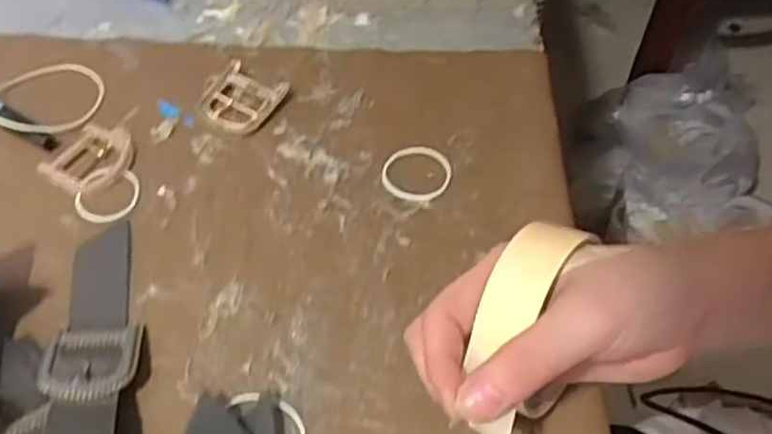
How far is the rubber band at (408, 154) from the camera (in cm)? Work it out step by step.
Endpoints: (380, 175), (452, 175)
True size: about 4.3 cm
Size in pixels = 452 - 380 = 72 px
Focal length: about 740 px
Distance from the camera = focal length * true size / size in pixels = 740 * 4.3 / 72 = 44.2 cm
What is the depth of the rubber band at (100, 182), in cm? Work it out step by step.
Endpoints: (73, 197), (139, 197)
True size: about 4.0 cm
Size in pixels = 139 - 73 = 66 px
Distance from the camera = focal length * true size / size in pixels = 740 * 4.0 / 66 = 44.8 cm
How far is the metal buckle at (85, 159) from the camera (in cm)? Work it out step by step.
Endpoints: (55, 186), (127, 129)
True size: about 5.7 cm
Size in pixels = sqrt((127 - 55)^2 + (186 - 129)^2) = 92 px
Distance from the camera = focal length * true size / size in pixels = 740 * 5.7 / 92 = 45.8 cm
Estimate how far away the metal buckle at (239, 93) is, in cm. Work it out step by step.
Endpoints: (208, 85), (273, 114)
True size: about 4.6 cm
Size in pixels = sqrt((273 - 208)^2 + (114 - 85)^2) = 71 px
Distance from the camera = focal length * true size / size in pixels = 740 * 4.6 / 71 = 47.9 cm
